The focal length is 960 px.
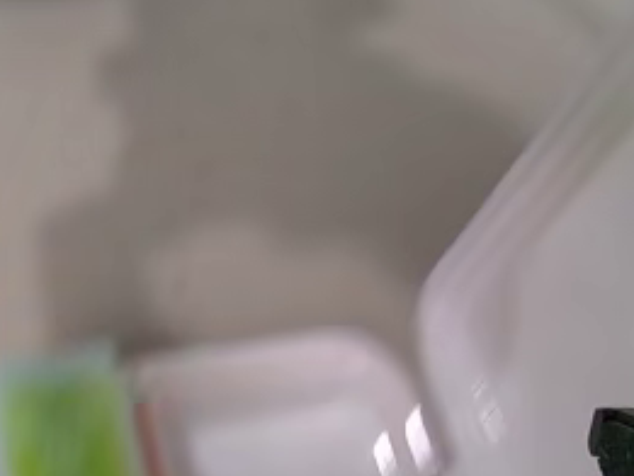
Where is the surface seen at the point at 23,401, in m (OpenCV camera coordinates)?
(-0.059, 0.033, 0.186)

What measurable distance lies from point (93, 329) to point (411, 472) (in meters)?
0.077

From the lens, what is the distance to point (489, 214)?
0.200 meters

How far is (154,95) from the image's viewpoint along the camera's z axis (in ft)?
0.850

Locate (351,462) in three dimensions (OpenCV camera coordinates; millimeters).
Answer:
(7, 48, 202)

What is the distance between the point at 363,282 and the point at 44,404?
84 mm

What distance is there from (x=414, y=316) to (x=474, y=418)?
0.033 metres

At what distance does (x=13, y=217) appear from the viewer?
22.8 centimetres

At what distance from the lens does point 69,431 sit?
18.3 cm

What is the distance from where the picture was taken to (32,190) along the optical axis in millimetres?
234

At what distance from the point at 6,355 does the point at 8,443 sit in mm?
30

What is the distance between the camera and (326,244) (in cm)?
24.0

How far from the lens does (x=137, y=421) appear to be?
199mm

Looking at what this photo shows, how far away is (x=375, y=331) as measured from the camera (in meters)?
0.225

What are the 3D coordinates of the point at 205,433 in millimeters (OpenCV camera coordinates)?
(-24, 42, 201)

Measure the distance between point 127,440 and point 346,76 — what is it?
13.0 cm

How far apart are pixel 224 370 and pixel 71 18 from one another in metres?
0.118

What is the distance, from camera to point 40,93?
253 mm
